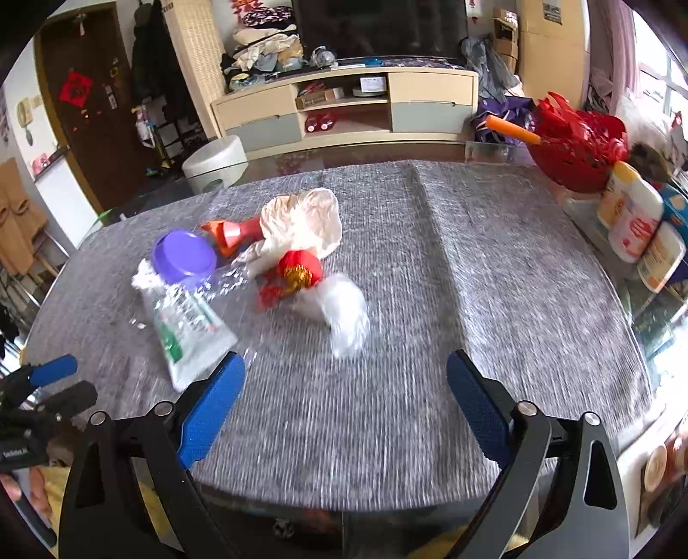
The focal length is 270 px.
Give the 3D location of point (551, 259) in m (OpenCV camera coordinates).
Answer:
(0.218, -0.025, 0.214)

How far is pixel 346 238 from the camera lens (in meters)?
0.270

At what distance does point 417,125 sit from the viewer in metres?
1.230

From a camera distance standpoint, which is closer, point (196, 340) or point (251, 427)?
point (251, 427)

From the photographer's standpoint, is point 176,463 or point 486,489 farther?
point 486,489

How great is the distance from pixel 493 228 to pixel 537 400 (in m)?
0.185

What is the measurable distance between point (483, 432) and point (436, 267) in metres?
0.172

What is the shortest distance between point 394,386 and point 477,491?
95 mm

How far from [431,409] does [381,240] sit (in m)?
0.167

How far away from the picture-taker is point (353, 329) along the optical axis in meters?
0.185

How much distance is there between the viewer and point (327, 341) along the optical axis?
19.7 cm

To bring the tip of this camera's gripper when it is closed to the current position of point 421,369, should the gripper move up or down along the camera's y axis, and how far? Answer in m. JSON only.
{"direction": "down", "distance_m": 0.023}

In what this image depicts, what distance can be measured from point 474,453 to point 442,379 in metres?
0.058

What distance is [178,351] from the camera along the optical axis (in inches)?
7.57

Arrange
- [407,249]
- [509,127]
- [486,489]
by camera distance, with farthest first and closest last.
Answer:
1. [509,127]
2. [407,249]
3. [486,489]

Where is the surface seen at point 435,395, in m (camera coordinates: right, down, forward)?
(0.061, 0.075, 0.158)

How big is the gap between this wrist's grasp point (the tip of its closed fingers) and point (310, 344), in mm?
74

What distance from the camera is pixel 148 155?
5.550 ft

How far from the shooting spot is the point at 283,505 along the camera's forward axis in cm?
12.2

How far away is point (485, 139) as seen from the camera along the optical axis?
1125mm

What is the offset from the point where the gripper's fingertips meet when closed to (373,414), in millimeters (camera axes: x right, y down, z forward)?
(18, 49, 28)

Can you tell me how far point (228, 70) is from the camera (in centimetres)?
116.7

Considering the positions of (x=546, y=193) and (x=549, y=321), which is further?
(x=546, y=193)

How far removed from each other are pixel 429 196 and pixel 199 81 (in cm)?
154.2

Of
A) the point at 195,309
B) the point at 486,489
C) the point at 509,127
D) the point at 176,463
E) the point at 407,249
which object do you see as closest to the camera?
the point at 176,463

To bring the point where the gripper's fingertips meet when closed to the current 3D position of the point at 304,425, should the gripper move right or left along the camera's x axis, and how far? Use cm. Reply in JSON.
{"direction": "left", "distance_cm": 2.7}

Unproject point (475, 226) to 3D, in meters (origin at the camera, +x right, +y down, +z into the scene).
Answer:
(0.143, -0.061, 0.257)
